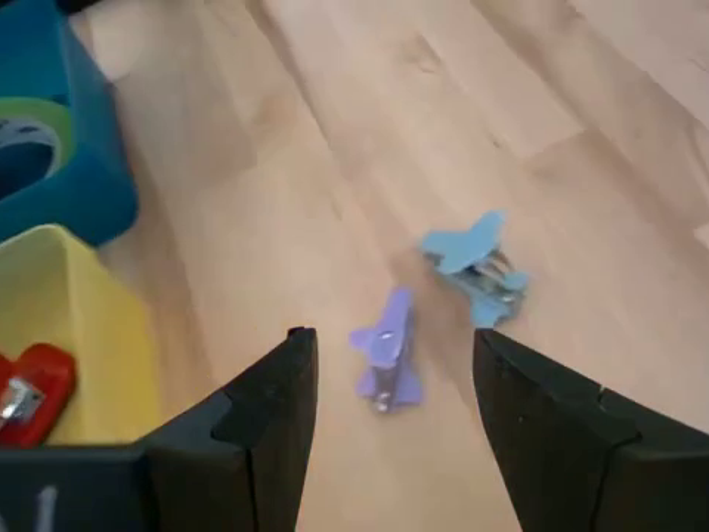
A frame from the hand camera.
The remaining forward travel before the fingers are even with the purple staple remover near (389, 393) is 9cm.
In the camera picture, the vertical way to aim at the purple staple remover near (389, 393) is down.
